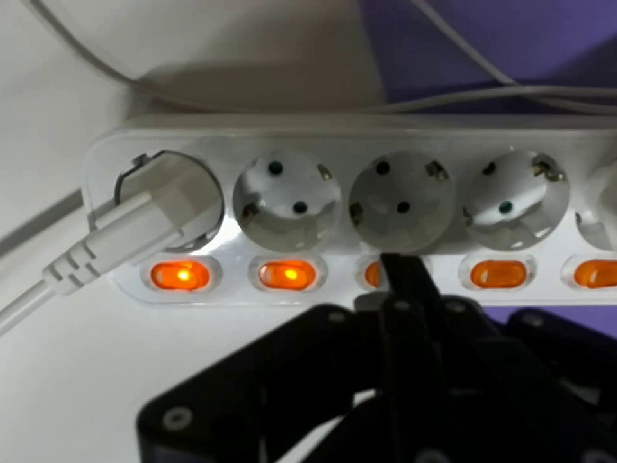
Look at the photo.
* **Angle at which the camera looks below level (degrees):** 67
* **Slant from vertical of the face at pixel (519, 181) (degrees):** 75
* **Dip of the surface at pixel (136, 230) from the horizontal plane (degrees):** 5
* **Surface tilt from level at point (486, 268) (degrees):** 4
